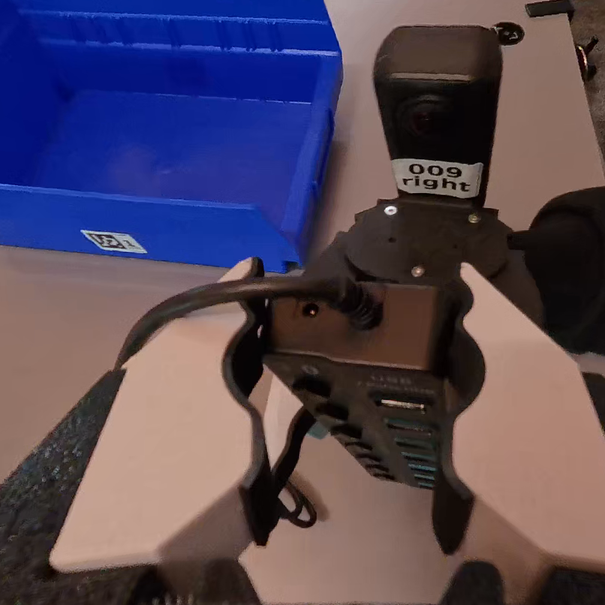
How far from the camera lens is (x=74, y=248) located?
0.424 meters

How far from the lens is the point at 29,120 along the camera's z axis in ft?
1.580

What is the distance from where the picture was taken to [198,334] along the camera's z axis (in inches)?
4.16

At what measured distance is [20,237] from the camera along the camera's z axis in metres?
0.422

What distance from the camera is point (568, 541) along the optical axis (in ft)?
0.196

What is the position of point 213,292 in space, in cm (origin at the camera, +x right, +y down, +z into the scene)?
(-1.8, -0.2, 10.6)

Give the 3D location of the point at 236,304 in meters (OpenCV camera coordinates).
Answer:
(-0.014, 0.001, 0.114)

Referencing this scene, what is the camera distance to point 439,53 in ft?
0.541

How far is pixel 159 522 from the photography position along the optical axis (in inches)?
2.66

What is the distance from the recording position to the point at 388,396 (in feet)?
0.380

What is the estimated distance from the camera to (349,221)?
0.408 meters
